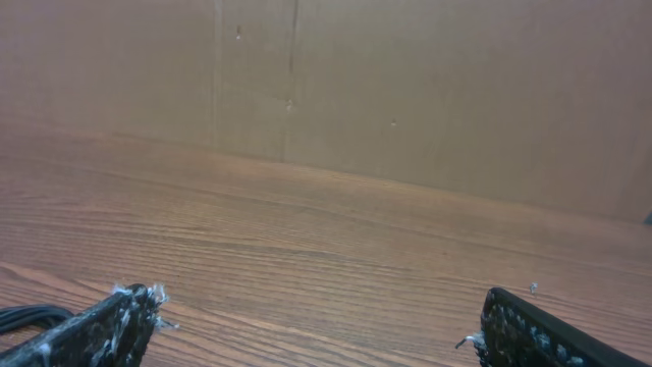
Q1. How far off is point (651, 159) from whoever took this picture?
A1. Depth: 54.5 cm.

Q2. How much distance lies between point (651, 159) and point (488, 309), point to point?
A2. Close to 67.7 cm.

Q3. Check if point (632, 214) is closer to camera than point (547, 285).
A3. No.

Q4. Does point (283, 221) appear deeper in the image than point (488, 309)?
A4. Yes.

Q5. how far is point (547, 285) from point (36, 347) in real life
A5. Roughly 47.2 cm in a straight line.

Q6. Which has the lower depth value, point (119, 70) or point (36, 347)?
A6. Should be point (36, 347).

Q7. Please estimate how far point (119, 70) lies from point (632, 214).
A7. roughly 98.1 cm

